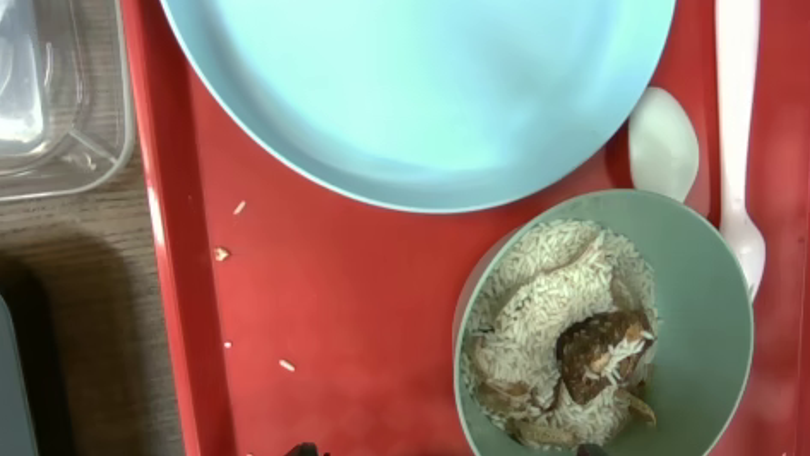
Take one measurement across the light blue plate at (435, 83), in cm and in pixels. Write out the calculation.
Physical size: about 15.5 cm
Edge pixels: (211, 89), (643, 89)
Apparent size = 643 - 211 = 432 px
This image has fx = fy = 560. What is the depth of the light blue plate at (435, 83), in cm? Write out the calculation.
Distance from the camera = focal length * physical size / apparent size = 560 * 15.5 / 432 = 20.1 cm
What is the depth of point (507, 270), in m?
0.220
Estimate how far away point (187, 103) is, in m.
0.191
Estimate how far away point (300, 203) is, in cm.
20.7
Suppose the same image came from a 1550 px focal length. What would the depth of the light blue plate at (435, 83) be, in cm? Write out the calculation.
Distance from the camera = focal length * physical size / apparent size = 1550 * 15.5 / 432 = 55.6 cm
